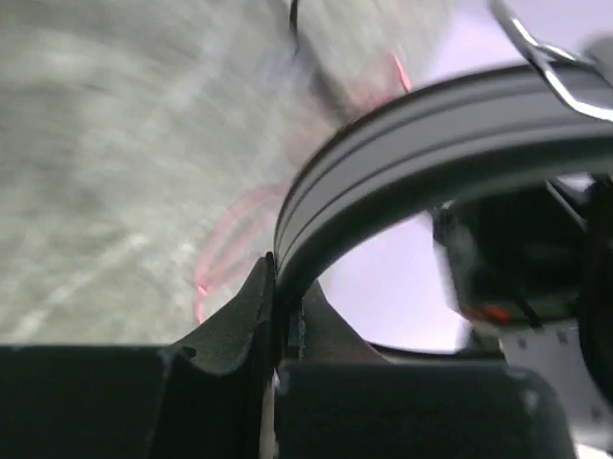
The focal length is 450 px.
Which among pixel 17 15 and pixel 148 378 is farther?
pixel 17 15

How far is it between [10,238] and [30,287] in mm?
40

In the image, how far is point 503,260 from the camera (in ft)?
0.622

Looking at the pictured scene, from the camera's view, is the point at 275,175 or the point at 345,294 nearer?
the point at 275,175

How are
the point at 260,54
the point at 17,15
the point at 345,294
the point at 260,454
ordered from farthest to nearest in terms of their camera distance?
1. the point at 345,294
2. the point at 260,54
3. the point at 17,15
4. the point at 260,454

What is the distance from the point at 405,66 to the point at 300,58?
0.368 metres

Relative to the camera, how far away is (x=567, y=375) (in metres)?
0.183

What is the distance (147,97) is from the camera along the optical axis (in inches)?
10.30

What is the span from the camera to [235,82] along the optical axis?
0.331 metres

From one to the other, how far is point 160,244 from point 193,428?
324 millimetres

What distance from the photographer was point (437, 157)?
84 mm

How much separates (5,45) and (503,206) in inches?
8.34

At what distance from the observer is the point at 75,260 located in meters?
0.277

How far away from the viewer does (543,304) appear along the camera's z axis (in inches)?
7.55

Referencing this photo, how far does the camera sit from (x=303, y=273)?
0.340ft

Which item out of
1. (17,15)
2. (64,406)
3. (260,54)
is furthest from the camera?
(260,54)

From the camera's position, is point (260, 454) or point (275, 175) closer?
point (260, 454)

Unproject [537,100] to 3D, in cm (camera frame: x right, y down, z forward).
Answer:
(4.4, -2.5, 8.5)

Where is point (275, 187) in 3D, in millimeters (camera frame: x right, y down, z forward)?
(-33, -46, 494)

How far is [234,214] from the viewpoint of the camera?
43.7 centimetres

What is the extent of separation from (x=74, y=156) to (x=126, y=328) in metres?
0.179

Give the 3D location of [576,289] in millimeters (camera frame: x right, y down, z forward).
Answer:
(110, 24, 183)
